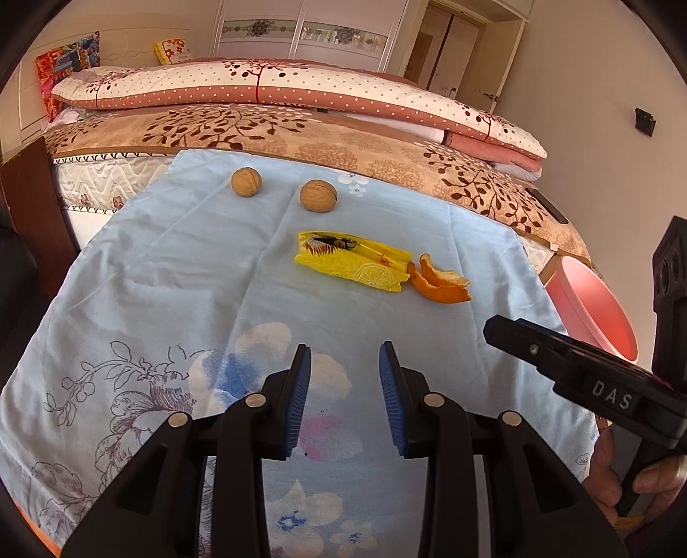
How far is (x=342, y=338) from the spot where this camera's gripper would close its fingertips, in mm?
47

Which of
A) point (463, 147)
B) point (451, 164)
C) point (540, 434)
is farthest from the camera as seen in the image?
point (463, 147)

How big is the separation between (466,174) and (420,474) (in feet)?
1.819

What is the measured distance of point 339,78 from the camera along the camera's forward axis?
19.89 inches

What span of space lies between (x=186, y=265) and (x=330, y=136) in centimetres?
39.3

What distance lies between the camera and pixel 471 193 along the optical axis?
459mm

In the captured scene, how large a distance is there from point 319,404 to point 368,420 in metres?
0.030

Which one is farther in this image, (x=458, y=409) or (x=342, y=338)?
(x=342, y=338)

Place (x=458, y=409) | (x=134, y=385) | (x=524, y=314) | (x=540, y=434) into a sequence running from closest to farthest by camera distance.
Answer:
(x=458, y=409) < (x=134, y=385) < (x=540, y=434) < (x=524, y=314)

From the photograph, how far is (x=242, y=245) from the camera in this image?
0.704 feet

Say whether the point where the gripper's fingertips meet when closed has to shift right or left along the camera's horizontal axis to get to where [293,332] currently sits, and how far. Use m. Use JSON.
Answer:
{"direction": "left", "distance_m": 0.034}

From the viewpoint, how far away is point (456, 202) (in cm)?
45.5

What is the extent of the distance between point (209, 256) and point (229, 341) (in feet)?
0.270

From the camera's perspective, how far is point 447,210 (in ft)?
1.131

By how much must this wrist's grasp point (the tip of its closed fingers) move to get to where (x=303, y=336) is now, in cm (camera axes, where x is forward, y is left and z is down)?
(4.1, 2.7, 0.0)

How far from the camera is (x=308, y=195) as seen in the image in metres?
0.259

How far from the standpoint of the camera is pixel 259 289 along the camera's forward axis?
0.616ft

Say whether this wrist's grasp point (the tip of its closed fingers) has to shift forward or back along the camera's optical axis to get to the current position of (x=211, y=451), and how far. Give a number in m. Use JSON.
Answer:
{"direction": "back", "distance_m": 0.067}

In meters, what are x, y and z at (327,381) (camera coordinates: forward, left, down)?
(0.153, 0.010, 0.059)

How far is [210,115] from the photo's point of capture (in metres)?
0.443

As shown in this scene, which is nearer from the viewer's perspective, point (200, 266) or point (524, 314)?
point (200, 266)

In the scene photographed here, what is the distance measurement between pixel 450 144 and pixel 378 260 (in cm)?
60.7

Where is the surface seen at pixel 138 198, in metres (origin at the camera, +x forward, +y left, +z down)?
(0.212, 0.223, -0.092)

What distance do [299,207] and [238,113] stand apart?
39.1cm

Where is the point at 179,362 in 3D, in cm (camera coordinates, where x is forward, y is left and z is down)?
(13.3, 10.0, 4.8)

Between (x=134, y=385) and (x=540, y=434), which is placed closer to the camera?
(x=134, y=385)

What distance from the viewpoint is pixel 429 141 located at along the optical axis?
59.2 centimetres
